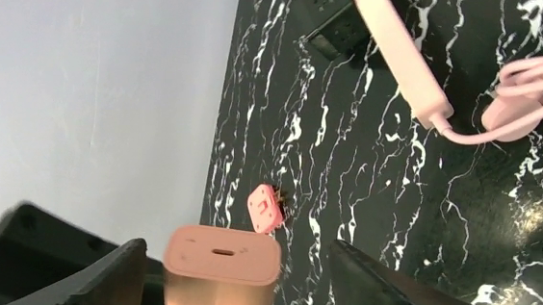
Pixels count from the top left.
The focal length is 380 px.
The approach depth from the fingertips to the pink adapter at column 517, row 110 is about 14.4 centimeters.
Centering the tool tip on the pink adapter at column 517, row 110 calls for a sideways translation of 20.5 centimeters right.
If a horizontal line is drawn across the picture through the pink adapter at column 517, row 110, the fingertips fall below it.
